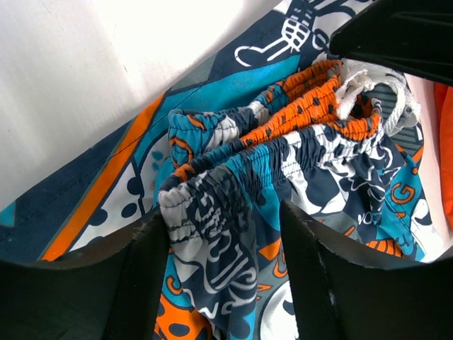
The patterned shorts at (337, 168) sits 8 centimetres from the gripper's fingertips.
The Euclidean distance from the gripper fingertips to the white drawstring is 12 centimetres.
